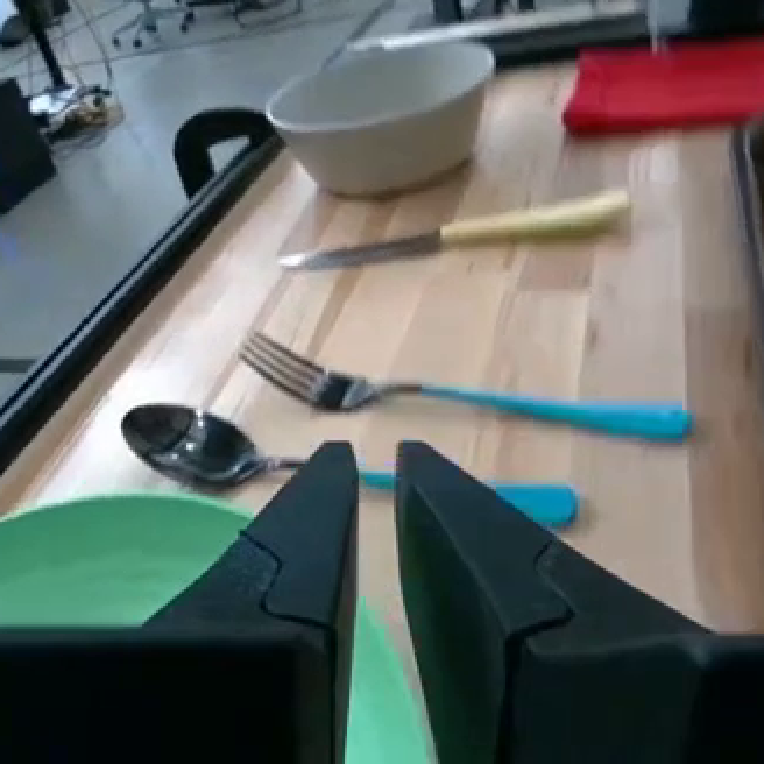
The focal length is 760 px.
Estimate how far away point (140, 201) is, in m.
3.11
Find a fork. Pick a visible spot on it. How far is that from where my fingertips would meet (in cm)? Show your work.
Where the fingertips would meet: pixel (385, 484), depth ≈ 11.0 cm
Fork: pixel (338, 392), depth ≈ 36.1 cm
Forward = object depth - fingertip depth = 36.1 - 11.0 = 25.1 cm
Right of the fingertips ≈ 0.1 cm
Down from the fingertips ≈ 0.0 cm
Total distance = √(forward² + right² + down²) = √(25.1² + 0.1² + 0.0²) = 25.1 cm
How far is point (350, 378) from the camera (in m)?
0.37
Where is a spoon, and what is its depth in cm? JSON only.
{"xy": [194, 448], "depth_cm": 33.2}
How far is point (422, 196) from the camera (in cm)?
52.2
